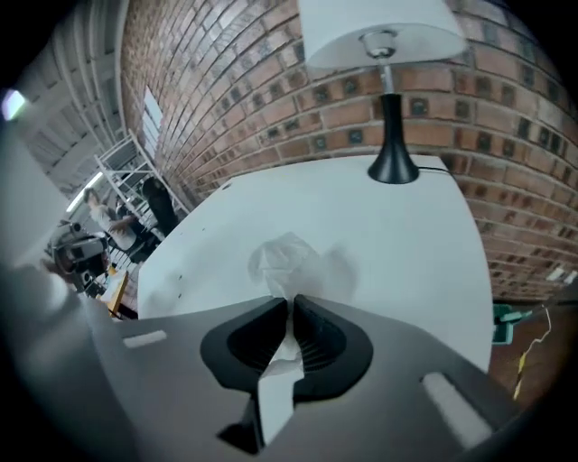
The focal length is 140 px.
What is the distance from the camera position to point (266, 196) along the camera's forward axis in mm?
319

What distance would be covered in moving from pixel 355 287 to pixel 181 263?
34.5 centimetres

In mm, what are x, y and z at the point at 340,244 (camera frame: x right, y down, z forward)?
(57, 19, 153)

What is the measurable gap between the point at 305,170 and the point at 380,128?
0.214 m

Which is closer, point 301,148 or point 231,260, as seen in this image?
point 231,260

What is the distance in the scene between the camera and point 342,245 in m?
0.151

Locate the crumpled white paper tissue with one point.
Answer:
(287, 262)

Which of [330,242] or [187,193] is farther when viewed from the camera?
[187,193]

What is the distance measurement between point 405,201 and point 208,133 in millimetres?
777

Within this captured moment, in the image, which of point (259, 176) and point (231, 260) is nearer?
point (231, 260)

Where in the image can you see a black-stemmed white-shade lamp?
(389, 90)

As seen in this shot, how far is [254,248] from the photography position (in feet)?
0.667

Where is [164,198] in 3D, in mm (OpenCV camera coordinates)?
(-1219, -293, 1024)

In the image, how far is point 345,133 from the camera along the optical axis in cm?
29.2

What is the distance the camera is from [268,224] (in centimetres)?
23.5

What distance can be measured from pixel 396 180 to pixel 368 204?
7.6 cm

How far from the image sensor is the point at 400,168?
0.178 metres

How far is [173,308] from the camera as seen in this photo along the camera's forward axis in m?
0.169

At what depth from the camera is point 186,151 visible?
707mm
